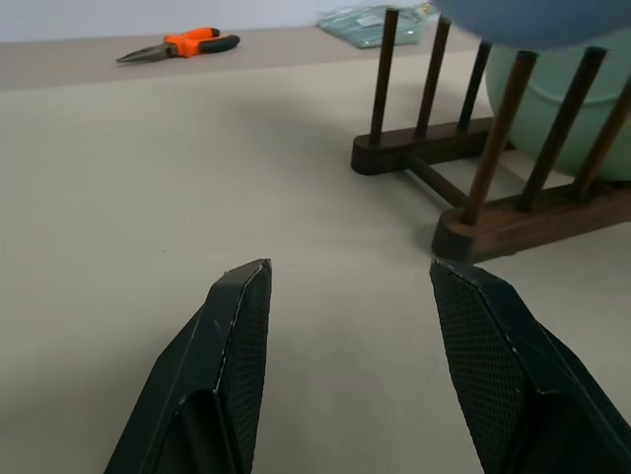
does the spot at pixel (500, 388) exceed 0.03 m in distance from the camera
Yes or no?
Yes.
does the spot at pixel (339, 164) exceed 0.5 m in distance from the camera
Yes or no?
No.
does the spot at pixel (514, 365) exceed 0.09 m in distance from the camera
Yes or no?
No.
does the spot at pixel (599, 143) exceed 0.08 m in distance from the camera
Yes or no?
Yes.
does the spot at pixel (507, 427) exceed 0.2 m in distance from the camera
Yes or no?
No.
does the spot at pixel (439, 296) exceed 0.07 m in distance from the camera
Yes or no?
Yes.
